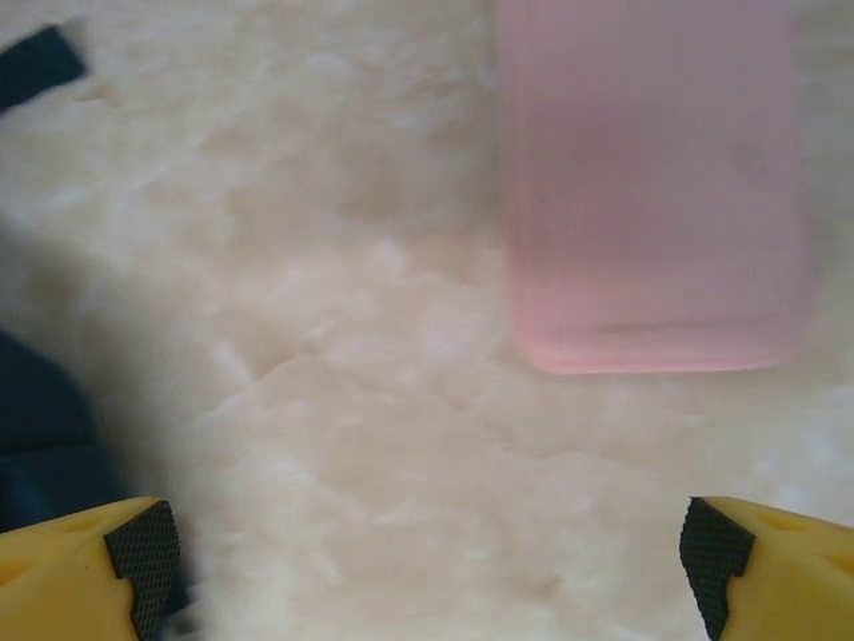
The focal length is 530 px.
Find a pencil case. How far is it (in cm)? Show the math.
Pixel: (654, 187)
Endpoints: (506, 190), (800, 178)
Size in the image = sqrt((800 - 506)^2 + (190 - 178)^2) = 294 px
Real size ≈ 10.3 cm
Depth = focal length * real size / size in the image = 530 * 10.3 / 294 = 18.6 cm
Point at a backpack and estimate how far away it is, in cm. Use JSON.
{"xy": [40, 442], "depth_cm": 18.9}
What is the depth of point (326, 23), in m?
0.237
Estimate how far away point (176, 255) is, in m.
0.246
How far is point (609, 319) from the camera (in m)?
0.193
